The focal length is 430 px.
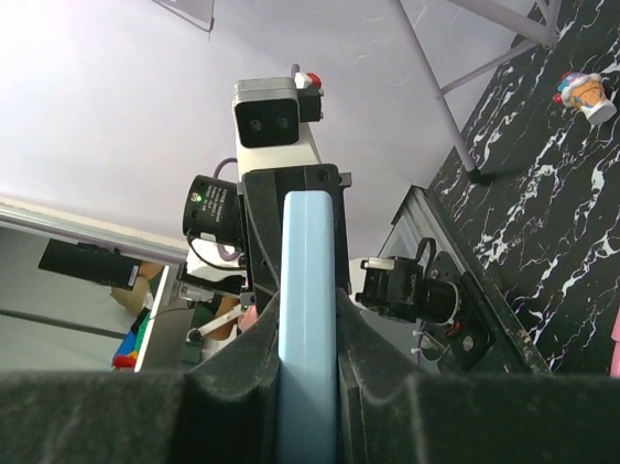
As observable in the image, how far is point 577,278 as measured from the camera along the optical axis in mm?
440

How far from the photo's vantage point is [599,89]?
0.456 metres

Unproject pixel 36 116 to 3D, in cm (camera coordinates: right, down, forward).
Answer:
(-47.4, -20.2, 75.3)

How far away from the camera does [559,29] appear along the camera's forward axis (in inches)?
22.56

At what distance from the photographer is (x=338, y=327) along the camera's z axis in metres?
0.105

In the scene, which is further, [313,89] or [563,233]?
[563,233]

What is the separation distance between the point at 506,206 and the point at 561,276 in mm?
147

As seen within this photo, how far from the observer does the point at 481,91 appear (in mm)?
721

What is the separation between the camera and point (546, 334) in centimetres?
45.9

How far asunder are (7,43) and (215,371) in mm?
831

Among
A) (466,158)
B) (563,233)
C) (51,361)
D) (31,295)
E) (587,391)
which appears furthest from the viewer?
(31,295)

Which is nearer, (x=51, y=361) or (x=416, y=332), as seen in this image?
(x=416, y=332)

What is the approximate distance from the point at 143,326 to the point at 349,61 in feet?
8.445

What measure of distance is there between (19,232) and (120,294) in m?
1.108

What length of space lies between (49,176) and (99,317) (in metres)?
2.632

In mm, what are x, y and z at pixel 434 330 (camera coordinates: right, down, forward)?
(192, 152, 659)

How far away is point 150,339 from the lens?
1015mm

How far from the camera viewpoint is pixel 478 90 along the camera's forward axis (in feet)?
2.374

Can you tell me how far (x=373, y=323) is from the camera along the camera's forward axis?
2.863 feet

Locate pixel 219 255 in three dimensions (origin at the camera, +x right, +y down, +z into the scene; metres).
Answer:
(-0.109, 0.029, 0.524)

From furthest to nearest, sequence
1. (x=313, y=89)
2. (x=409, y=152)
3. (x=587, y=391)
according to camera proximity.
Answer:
(x=409, y=152)
(x=313, y=89)
(x=587, y=391)

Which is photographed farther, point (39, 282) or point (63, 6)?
point (39, 282)

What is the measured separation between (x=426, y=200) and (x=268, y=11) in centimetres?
42.3
